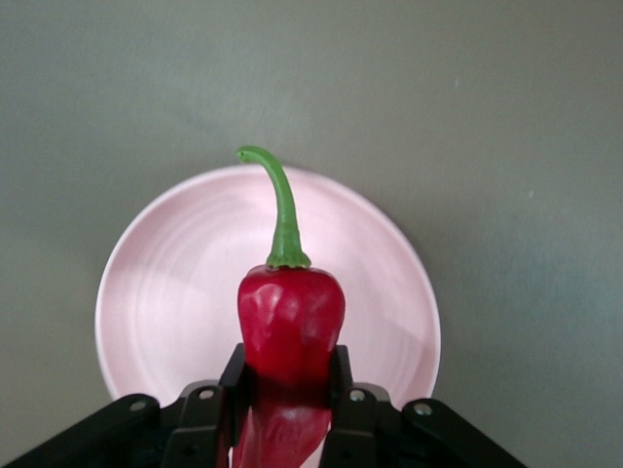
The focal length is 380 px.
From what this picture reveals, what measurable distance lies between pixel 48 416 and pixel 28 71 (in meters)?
0.229

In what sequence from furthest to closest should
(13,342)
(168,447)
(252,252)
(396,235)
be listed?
(13,342)
(252,252)
(396,235)
(168,447)

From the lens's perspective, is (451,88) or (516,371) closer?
(451,88)

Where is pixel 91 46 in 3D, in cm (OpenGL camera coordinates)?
(-13.2, 11.4, -22.1)

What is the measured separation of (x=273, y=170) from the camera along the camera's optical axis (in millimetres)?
143

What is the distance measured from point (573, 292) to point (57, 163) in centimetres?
32.3

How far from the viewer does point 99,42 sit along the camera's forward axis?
22.1cm

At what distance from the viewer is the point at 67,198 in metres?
0.237

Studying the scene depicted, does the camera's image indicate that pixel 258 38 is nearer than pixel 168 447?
No

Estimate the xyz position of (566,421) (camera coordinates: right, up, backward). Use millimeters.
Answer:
(156, -114, -232)

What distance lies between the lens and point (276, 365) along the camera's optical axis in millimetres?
127

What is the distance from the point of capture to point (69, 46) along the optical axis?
0.223 metres

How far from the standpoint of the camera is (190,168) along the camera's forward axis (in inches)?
8.93

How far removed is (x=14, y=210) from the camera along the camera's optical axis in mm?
241

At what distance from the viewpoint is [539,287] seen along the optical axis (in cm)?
22.1

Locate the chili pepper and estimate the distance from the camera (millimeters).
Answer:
(291, 328), 124 millimeters

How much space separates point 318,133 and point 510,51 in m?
0.113

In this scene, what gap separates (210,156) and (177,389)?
0.488 feet
